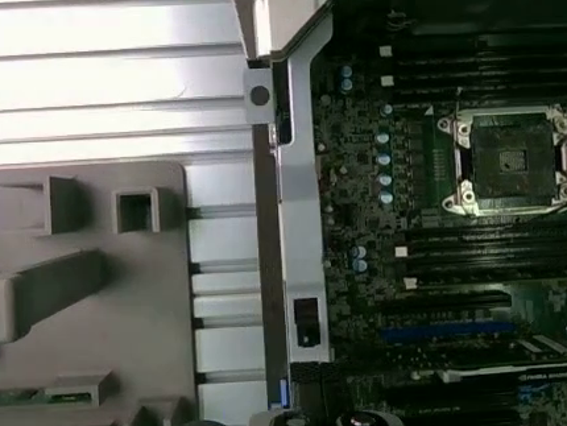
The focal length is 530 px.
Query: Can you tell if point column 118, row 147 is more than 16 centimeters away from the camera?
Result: yep
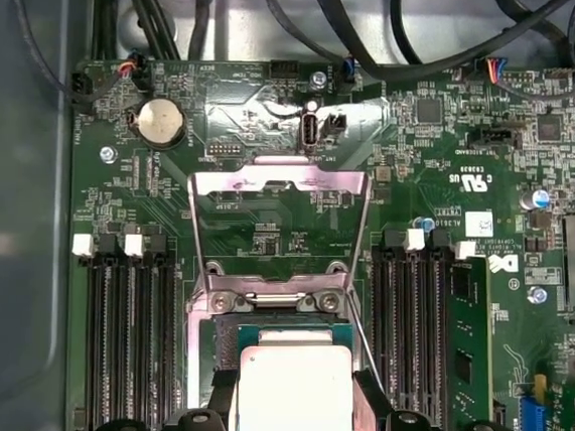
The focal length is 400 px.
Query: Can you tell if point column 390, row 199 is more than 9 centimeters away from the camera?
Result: yep
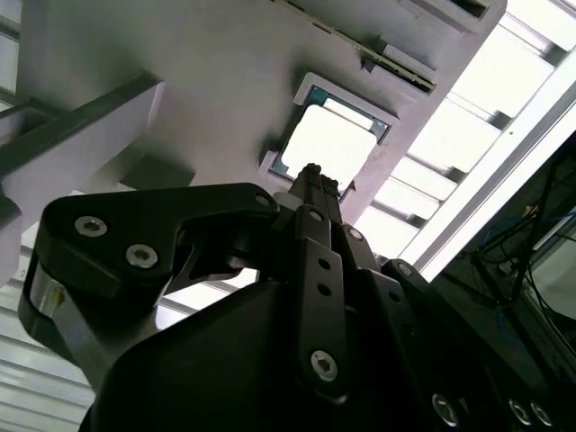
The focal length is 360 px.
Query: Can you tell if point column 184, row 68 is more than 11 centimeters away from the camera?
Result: yep
